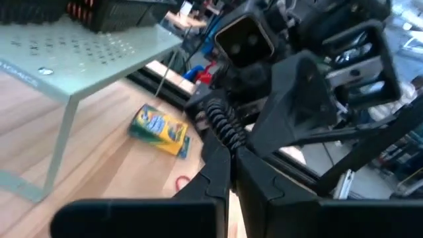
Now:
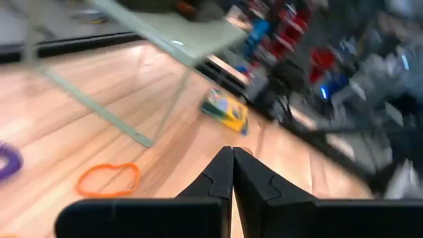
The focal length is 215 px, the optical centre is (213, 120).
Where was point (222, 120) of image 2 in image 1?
[155, 143]
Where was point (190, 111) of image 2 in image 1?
[114, 137]
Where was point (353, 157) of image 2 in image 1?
[304, 163]
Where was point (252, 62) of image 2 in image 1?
[212, 61]
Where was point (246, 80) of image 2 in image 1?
[192, 90]
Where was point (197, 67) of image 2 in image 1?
[131, 77]
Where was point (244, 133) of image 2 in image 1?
[182, 156]
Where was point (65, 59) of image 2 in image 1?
out of view
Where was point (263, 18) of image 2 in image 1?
[218, 13]
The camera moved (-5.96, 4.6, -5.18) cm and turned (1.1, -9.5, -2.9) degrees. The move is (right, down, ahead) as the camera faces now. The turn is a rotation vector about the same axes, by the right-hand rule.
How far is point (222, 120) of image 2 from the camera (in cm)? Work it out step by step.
Match in image 1: (155, 143)
Lens distortion: small
Without the rotation = (155, 143) rotated by (-1.1, 9.5, 2.9) degrees = (191, 144)
Shift in x = 191 - 222 = -31 px
Pixels from centre = 191 - 213 = -22 px
Depth = (focal length · move right - pixels from centre · move ahead) / shift = (215 · (-5.96) - (-22) · (-5.18)) / (-31) = (-1281.4 - 113.96) / (-31) = -1395.36 / (-31) = 45.0 cm
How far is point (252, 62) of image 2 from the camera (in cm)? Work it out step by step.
Match in image 1: (212, 61)
Lens distortion: small
Without the rotation = (212, 61) rotated by (-1.1, 9.5, 2.9) degrees = (251, 66)
Shift in y = 66 - 62 = 4 px, too small to triangulate
Depth by eye ≈ 344.3 cm
